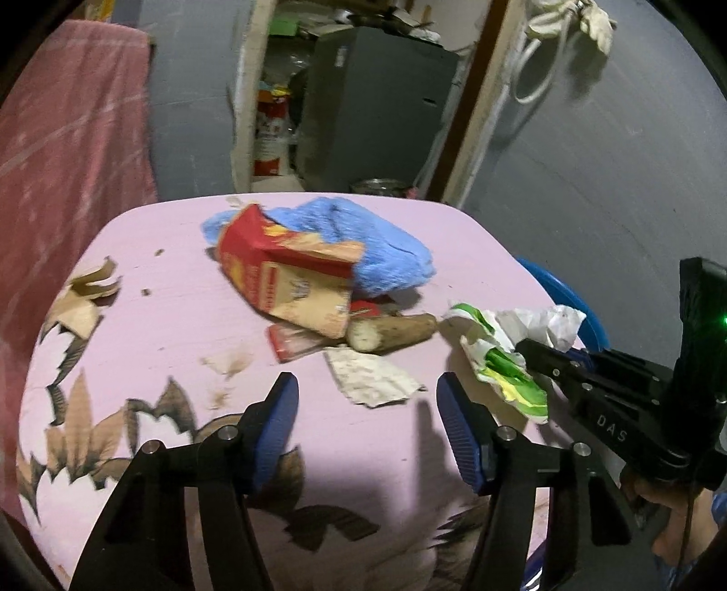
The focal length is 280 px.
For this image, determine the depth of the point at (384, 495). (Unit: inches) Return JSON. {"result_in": 3.9}
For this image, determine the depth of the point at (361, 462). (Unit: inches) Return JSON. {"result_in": 4.3}
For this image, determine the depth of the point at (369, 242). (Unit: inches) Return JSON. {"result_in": 6.4}
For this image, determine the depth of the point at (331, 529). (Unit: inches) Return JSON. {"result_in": 3.3}
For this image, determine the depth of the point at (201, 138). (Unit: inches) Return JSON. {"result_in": 18.3}
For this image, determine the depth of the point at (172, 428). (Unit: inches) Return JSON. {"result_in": 3.8}
